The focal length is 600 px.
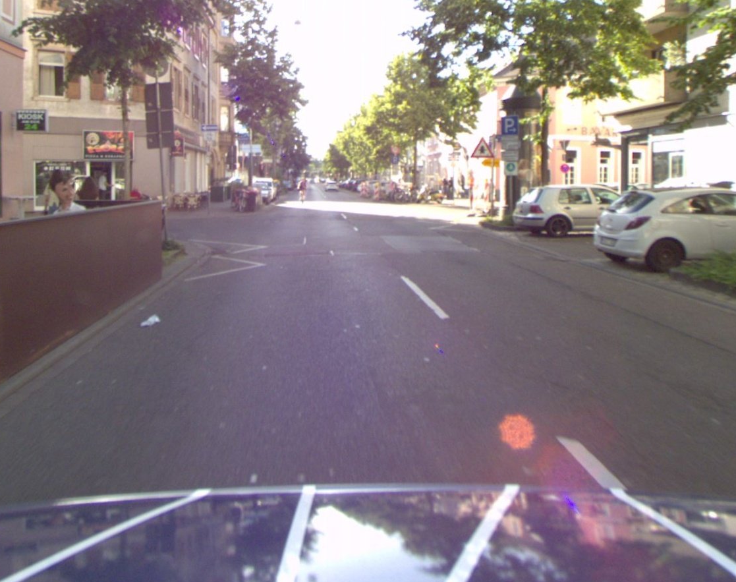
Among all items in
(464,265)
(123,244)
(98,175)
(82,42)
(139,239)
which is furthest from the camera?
(98,175)

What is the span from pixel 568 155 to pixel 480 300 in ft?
112

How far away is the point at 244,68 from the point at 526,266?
23.3 meters

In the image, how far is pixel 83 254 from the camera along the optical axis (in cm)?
610

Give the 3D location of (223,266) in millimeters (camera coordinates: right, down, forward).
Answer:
(-2975, -522, 11996)

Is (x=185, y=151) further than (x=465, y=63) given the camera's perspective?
Yes

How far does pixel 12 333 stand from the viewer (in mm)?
4775

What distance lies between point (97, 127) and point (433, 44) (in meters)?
15.5

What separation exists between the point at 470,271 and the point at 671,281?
3.28m

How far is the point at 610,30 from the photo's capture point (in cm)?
1676

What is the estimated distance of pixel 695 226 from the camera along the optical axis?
10.7 m

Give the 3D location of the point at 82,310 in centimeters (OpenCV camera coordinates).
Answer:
(-303, 19, 618)

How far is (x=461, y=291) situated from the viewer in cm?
940

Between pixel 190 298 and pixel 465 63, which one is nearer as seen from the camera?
pixel 190 298

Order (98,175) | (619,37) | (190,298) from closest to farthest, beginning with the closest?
(190,298) → (619,37) → (98,175)

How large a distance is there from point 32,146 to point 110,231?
2116 centimetres

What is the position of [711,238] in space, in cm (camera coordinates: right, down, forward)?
(571, -98, 1071)

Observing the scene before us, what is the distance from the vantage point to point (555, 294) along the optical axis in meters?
9.79

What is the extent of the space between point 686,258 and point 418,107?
102ft

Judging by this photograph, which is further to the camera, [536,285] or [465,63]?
[465,63]

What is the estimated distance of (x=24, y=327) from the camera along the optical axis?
16.2 ft

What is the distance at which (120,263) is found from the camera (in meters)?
7.37

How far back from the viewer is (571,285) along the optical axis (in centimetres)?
1063
